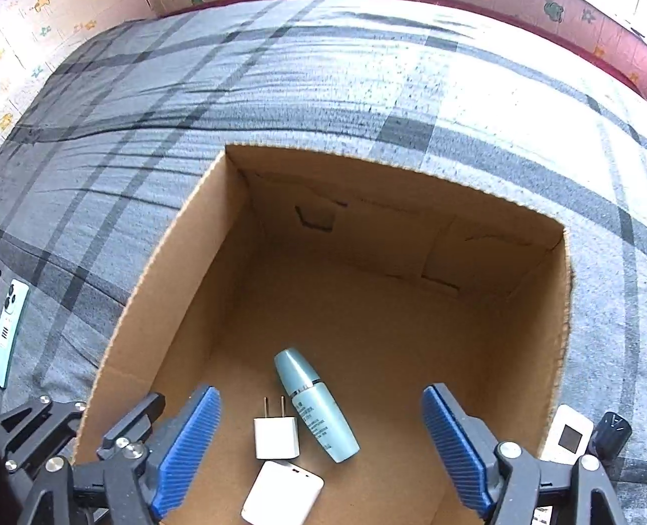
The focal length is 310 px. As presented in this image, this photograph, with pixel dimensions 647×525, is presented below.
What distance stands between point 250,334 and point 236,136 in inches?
10.09

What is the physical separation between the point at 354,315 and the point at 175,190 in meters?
0.255

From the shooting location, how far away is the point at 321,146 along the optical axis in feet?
1.061

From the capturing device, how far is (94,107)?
51.1 cm

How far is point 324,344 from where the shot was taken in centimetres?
22.6

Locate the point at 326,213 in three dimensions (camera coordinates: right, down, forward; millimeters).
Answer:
(2, -34, 214)

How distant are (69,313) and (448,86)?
572mm

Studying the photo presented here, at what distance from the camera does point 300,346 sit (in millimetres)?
228

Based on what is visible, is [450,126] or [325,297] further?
[450,126]

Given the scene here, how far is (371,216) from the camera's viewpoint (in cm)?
19.7

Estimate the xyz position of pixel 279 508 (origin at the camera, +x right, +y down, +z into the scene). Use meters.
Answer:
(-0.029, 0.157, 0.150)

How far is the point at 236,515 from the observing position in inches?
6.64

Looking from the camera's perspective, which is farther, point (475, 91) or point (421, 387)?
point (475, 91)

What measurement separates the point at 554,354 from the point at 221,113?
46.1 cm

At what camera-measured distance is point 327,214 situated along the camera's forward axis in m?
0.213

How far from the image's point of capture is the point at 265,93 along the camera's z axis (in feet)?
1.312

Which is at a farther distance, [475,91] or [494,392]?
[475,91]

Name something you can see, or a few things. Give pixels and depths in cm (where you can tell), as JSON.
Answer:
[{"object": "bed", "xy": [329, 83], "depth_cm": 38.5}, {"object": "mint phone", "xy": [9, 330]}, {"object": "teal bottle", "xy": [317, 405], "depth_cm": 18.4}, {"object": "cardboard box", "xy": [504, 358], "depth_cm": 17.1}]
